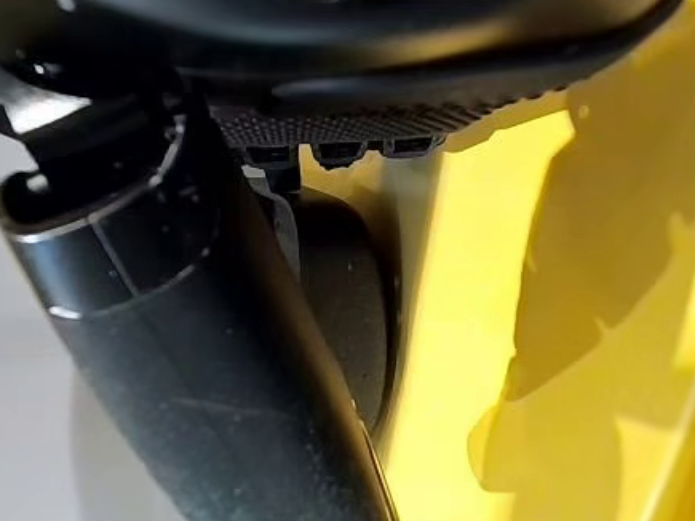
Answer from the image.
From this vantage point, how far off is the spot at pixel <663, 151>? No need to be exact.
107 millimetres
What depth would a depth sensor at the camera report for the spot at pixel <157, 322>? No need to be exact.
58 millimetres
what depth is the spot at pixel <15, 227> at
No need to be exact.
52 millimetres
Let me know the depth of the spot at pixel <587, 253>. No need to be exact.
123 millimetres
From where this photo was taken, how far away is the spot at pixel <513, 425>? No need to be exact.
145 millimetres
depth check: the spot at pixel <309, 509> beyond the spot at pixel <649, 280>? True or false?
false
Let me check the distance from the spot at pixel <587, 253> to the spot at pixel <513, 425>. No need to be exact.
55 millimetres
